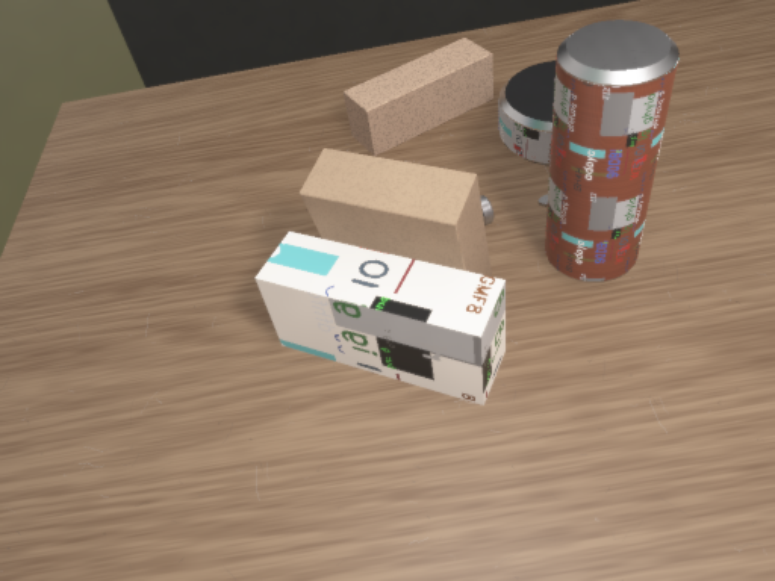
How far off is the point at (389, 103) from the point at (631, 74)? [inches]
8
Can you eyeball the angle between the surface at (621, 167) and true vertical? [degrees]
0
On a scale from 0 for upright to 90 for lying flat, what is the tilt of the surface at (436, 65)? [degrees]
90
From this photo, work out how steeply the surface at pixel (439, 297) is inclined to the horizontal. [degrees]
0
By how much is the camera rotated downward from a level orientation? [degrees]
47
